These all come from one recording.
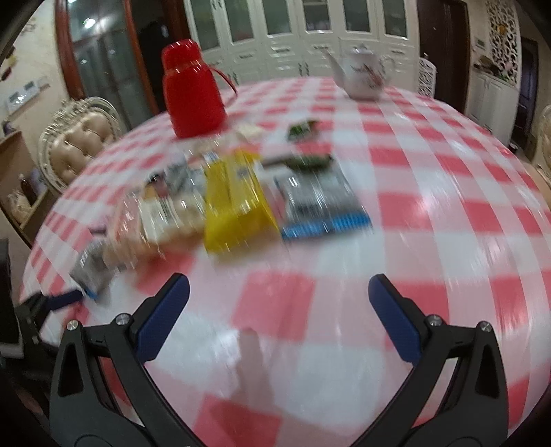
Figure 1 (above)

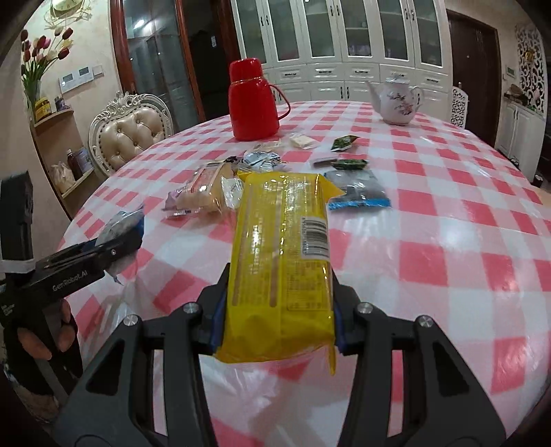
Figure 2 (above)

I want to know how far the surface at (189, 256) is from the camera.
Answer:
~23.2 cm
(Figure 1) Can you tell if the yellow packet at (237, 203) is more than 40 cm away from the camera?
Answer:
no
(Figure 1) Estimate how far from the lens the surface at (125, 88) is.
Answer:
~119.7 cm
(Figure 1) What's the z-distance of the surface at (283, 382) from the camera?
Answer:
~10.3 cm
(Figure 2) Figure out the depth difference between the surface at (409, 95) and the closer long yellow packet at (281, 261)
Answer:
~37.4 cm
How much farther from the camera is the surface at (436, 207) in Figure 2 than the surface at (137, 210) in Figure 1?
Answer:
4.1 cm
